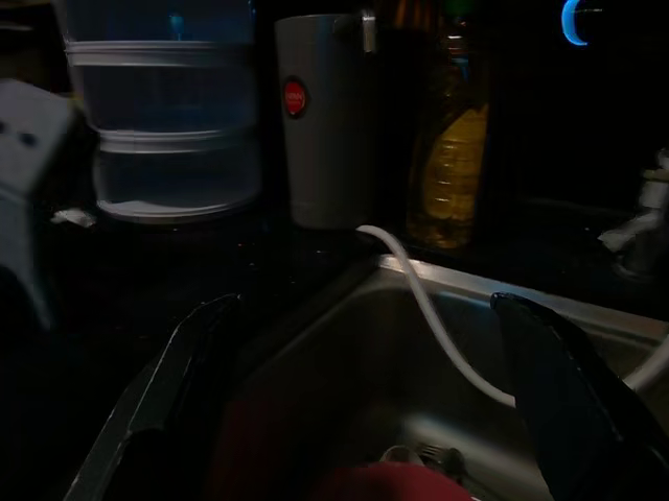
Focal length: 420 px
(1) How far from the camera would you say the spot at pixel [325, 147] is? A rough figure will do. Say it as you would aloud.
Solution: Four hundred eighty-seven millimetres
(2) Identify whichever of the spot at pixel [470, 40] and the spot at pixel [71, 70] lies farther from the camera.
Solution: The spot at pixel [71, 70]
(3) How far away does the spot at pixel [574, 364] sit from the point where this was shot? A rough figure will do. Say it as you would aloud.
Solution: Seventy-six millimetres
(4) in the picture how much farther away the spot at pixel [249, 32] is than the spot at pixel [650, 325]
A rough figure will do. Say it as you would aloud.
Solution: One hundred seventy-eight millimetres
